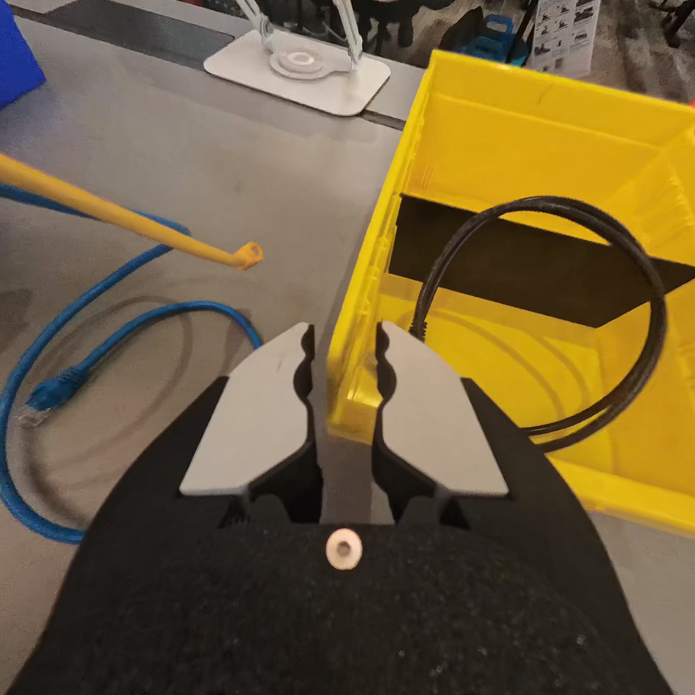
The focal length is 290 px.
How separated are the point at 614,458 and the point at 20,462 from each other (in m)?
0.38

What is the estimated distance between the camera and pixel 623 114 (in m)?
0.23

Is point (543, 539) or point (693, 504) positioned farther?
point (693, 504)

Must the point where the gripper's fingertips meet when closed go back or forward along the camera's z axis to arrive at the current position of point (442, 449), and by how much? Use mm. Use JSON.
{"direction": "back", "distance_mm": 73}

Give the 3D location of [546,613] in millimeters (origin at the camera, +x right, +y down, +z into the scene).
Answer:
(29, 39, 43)

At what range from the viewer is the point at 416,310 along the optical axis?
0.17 m

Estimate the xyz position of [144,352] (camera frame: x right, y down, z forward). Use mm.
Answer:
(-147, 3, 210)

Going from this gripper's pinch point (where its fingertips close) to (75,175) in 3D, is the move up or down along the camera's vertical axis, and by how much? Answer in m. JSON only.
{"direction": "up", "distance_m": 0.157}

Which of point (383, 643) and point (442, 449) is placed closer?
point (383, 643)

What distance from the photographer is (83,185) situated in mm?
277

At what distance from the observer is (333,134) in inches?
13.79

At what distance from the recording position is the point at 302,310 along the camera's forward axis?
0.24 m

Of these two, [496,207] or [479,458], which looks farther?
[496,207]

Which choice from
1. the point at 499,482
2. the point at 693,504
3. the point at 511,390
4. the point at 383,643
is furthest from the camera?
the point at 511,390

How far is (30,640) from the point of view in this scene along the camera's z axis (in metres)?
0.14

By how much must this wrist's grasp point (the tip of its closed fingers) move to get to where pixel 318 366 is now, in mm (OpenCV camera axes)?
(-21, 24, 74)

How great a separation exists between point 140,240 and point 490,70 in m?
0.32

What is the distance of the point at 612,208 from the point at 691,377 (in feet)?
0.61

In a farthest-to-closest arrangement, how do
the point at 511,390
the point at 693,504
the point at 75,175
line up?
1. the point at 75,175
2. the point at 511,390
3. the point at 693,504

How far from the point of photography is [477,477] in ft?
0.21

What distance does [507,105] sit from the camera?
24.4 cm

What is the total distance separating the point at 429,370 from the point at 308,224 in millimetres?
232

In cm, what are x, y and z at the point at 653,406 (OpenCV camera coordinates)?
(19.6, 3.8, 18.6)

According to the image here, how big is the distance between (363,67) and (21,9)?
1.639 feet

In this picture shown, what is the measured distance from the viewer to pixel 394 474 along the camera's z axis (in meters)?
0.07

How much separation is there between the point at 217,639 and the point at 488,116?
1.146 ft

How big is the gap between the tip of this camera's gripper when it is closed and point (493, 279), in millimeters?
152
